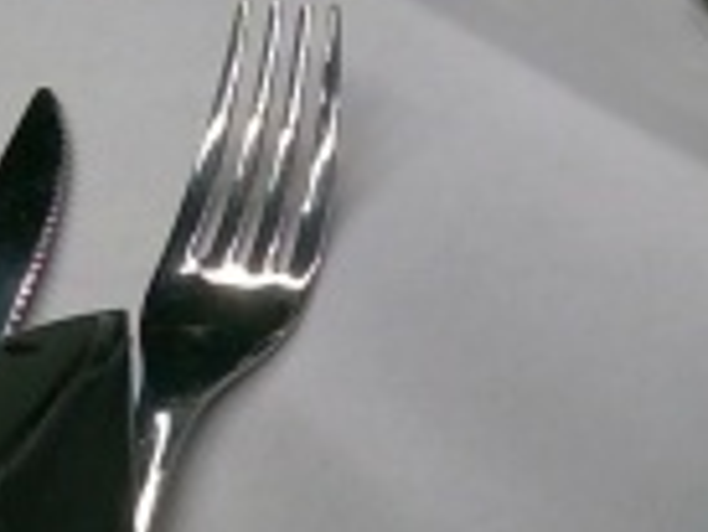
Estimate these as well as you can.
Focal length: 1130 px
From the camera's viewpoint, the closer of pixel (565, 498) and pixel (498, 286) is pixel (565, 498).
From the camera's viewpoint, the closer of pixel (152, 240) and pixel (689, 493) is pixel (689, 493).
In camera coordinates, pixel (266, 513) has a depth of 147 millimeters.
